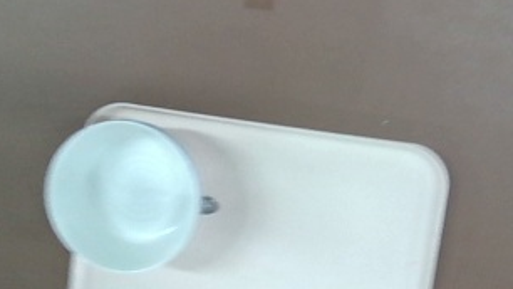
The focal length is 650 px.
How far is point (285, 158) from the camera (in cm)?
54.3
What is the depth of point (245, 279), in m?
0.558
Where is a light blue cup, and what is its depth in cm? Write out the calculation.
Pixel: (123, 202)
Edges: (66, 140), (178, 253)
Span in pixels = √((178 − 66)² + (253 − 140)²) = 159 px
Real span ≈ 12.3 cm
Distance from the camera = focal length × real span / span in pixels = 650 × 12.3 / 159 = 50.3 cm
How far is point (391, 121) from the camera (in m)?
0.537
